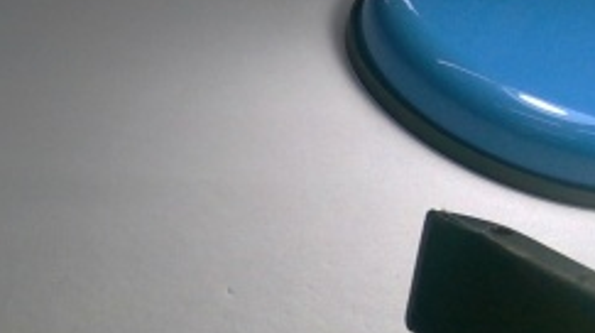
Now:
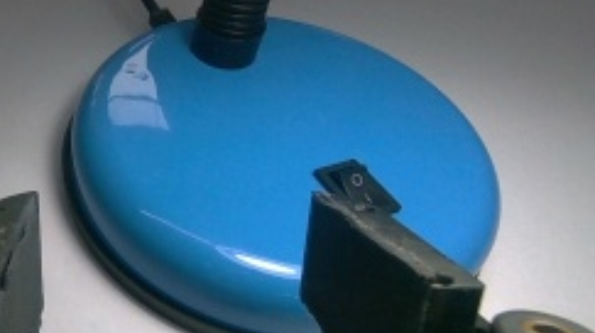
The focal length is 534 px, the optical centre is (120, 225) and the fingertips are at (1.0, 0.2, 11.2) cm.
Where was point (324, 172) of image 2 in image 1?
out of view
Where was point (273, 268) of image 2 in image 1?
[560, 112]
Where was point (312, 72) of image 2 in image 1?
out of view
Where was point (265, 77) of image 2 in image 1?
out of view
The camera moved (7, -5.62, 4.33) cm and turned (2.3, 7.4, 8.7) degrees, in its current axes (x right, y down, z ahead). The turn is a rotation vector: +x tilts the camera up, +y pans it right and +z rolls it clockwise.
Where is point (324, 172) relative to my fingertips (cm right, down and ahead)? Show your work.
Match in image 1: out of view, so can't triangulate
Depth by eye ≈ 15.5 cm
Right of the camera = (x − centre x) × depth / focal length = (324 − 120) × 15.5 / 534 = 5.9 cm
Down from the camera = (y − centre y) × depth / focal length = (172 − 225) × 15.5 / 534 = -1.5 cm
From the fingertips = (right, down, depth) − fingertips = (5.9, -1.5, 15.5) − (1.0, 0.2, 11.2) = (4.9, -1.7, 4.3) cm
Between the fingers? no
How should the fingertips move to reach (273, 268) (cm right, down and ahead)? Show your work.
Match in image 1: (560, 112)
Lens distortion: small
With the camera's turn undone = (560, 112) rotated by (-2.3, -7.4, -8.7) degrees = (434, 89)
Shift in y = 89 − 268 = -179 px
Pixels from centre = 89 − 225 = -136 px
Depth = (focal length × move down − pixels from centre × move ahead) / shift = (534 × (-5.62) − (-136) × 4.33) / (-179) = (-3001.08 − (-588.88)) / (-179) = -2412.2 / (-179) = 13.5 cm
Right of the camera = (x − centre x) × depth / focal length = (273 − 120) × 13.5 / 534 = 3.9 cm
Down from the camera = (y − centre y) × depth / focal length = (268 − 225) × 13.5 / 534 = 1.1 cm
From the fingertips = (right, down, depth) − fingertips = (3.9, 1.1, 13.5) − (1.0, 0.2, 11.2) = (2.9, 0.9, 2.3) cm
Between the fingers? no
